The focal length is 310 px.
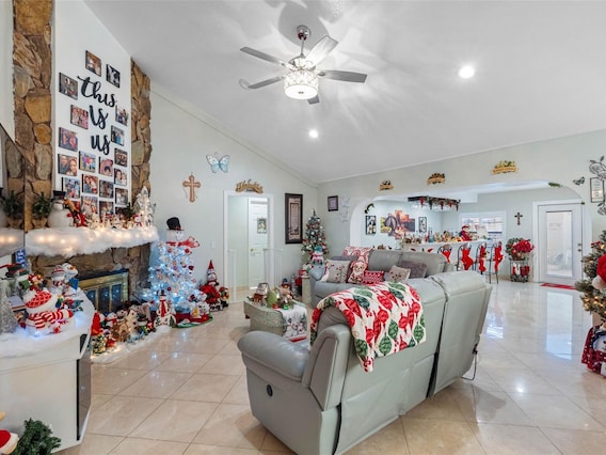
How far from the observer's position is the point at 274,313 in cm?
382

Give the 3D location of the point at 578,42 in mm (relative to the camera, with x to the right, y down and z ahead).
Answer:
(2444, -1640, 2704)

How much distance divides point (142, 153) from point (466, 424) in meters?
5.29

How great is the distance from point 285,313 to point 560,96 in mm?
3960

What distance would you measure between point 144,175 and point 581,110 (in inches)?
234

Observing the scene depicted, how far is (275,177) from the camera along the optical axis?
679 cm

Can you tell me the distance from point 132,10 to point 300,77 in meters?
2.32

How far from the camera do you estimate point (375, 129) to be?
193 inches

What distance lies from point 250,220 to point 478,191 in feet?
20.5

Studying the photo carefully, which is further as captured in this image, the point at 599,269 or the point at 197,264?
the point at 197,264

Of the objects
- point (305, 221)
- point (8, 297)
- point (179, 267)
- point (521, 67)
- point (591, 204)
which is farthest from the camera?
point (305, 221)

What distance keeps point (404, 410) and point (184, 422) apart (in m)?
1.62

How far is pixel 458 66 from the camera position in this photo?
3.27m

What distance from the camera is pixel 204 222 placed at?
19.4 feet

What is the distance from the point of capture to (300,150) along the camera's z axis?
6127 mm

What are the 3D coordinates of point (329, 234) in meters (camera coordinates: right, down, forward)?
(0.62, 0.16, 7.35)

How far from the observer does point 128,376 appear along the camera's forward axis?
3.07 meters

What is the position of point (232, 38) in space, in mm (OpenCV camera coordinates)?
(-825, -2198, 3636)

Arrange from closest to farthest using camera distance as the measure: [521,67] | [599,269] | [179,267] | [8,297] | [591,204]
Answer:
[599,269] → [8,297] → [521,67] → [591,204] → [179,267]

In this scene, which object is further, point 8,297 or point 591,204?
point 591,204

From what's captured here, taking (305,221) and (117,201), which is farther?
(305,221)

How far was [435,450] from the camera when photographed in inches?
78.5

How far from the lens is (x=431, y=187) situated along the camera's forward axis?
5344mm
